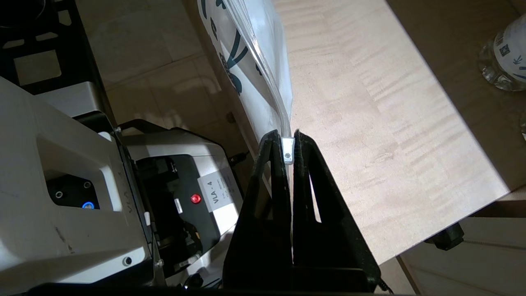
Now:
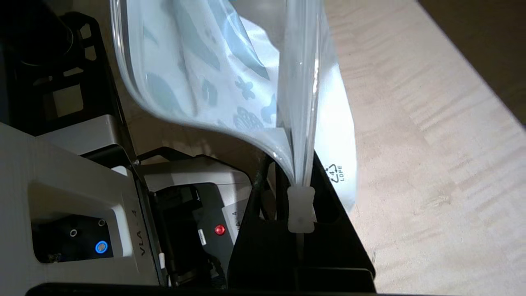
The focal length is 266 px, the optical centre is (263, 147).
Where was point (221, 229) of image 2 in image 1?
[197, 198]
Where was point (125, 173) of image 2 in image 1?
[109, 139]
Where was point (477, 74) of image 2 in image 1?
[421, 56]
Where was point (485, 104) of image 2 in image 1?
[425, 81]
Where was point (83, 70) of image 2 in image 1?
[57, 35]
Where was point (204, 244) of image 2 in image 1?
[180, 212]
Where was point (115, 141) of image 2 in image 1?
[97, 108]
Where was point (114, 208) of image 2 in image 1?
[102, 169]
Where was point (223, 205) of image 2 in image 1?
[199, 176]
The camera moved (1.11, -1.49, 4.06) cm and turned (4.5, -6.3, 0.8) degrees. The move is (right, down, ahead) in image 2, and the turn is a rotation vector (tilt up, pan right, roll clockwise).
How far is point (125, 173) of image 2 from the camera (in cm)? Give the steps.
Match in image 1: (109, 139)
Lens distortion: small
Without the rotation = (109, 139) rotated by (-4.5, 6.3, -0.8) degrees = (146, 162)
Parallax in x = 146 - 125 = 21 px
Pixels from centre = 146 - 263 = -117 px
Depth = (focal length * move right - pixels from centre * move ahead) / parallax = (266 * 1.11 - (-117) * 4.06) / 21 = (295.26 - (-475.02)) / 21 = 770.28 / 21 = 36.7 cm
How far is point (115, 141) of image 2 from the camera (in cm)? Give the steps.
Match in image 1: (97, 108)
Lens distortion: small
Without the rotation = (97, 108) rotated by (-4.5, 6.3, -0.8) degrees = (136, 133)
Parallax in x = 136 - 115 = 21 px
Pixels from centre = 136 - 263 = -127 px
Depth = (focal length * move right - pixels from centre * move ahead) / parallax = (266 * 1.11 - (-127) * 4.06) / 21 = (295.26 - (-515.62)) / 21 = 810.88 / 21 = 38.6 cm
